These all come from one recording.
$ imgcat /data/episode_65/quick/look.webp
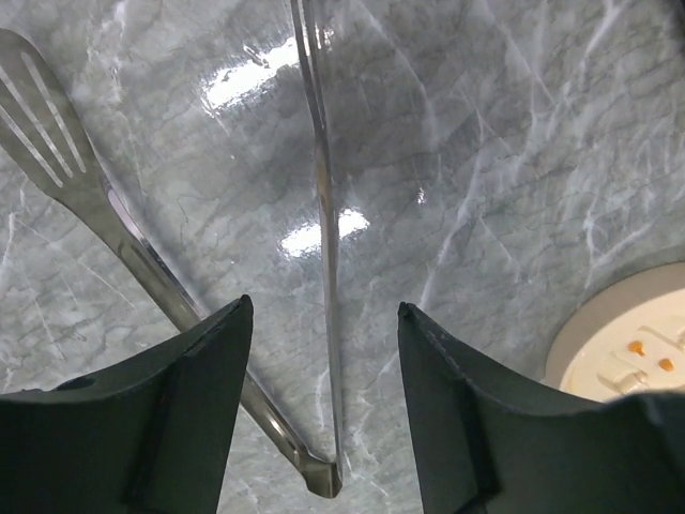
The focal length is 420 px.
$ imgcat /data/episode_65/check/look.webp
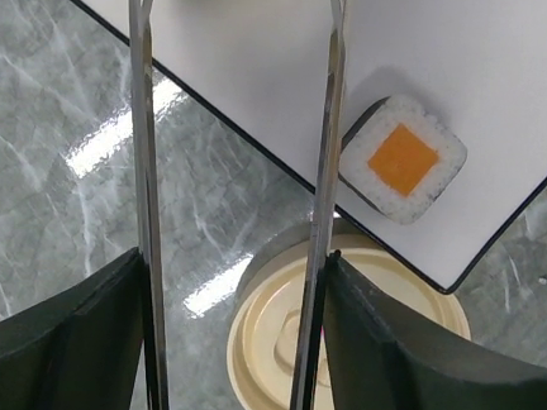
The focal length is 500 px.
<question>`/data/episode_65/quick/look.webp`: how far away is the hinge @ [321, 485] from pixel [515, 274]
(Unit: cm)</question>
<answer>16.9 cm</answer>
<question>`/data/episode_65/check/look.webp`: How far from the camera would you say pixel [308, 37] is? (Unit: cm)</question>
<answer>19.9 cm</answer>
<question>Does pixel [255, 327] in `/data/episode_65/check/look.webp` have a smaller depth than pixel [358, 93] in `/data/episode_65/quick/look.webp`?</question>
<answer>no</answer>
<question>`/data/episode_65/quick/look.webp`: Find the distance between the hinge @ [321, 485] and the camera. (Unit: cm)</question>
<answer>25.1 cm</answer>
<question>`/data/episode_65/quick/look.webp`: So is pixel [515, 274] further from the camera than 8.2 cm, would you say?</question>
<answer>yes</answer>
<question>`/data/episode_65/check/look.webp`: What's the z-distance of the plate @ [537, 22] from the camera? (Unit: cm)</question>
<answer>19.8 cm</answer>
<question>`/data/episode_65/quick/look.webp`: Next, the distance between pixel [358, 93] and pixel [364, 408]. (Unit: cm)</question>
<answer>17.4 cm</answer>
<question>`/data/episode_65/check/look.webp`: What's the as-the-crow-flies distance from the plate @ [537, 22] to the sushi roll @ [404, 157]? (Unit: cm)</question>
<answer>7.8 cm</answer>
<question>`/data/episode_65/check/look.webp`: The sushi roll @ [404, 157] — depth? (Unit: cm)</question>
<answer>19.1 cm</answer>
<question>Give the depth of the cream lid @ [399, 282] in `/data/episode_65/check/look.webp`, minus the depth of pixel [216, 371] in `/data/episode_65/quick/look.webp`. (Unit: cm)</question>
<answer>12.9 cm</answer>
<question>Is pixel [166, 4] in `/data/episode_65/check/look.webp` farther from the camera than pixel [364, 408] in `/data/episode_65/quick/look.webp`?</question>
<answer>no</answer>
